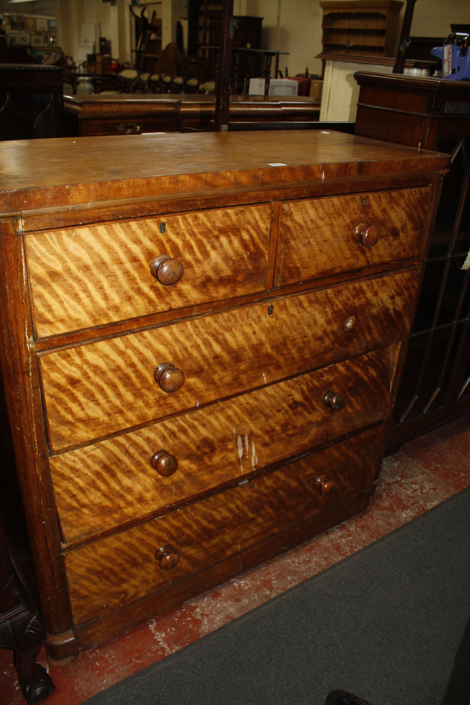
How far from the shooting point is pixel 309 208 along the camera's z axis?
4.02 feet

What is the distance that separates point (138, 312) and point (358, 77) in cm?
122

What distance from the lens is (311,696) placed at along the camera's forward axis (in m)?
1.37

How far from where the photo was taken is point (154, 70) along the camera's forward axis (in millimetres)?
12008

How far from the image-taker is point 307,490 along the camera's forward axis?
1655 millimetres

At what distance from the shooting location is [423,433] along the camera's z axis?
87.8 inches

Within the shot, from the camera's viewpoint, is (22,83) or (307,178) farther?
(22,83)

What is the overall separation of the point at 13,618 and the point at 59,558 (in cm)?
19

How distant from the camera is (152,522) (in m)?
1.31

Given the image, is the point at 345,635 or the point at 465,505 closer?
the point at 345,635

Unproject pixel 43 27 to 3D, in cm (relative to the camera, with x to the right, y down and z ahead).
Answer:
(-608, -1034, 1634)

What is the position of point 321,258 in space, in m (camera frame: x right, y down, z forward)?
(0.22, -0.24, 1.30)

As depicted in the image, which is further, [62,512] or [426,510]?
[426,510]

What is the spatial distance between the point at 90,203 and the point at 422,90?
1.14 metres

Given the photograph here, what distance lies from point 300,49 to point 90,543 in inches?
423

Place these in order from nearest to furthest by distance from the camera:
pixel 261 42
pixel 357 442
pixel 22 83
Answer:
1. pixel 357 442
2. pixel 22 83
3. pixel 261 42

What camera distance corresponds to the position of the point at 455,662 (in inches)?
58.1

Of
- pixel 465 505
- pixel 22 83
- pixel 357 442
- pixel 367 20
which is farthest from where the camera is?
pixel 367 20

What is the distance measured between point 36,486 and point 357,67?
10.6ft

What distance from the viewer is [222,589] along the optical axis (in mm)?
1641

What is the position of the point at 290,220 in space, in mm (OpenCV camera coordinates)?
(129, -308, 1203)

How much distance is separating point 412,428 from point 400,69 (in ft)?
4.69

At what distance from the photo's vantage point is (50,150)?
120cm
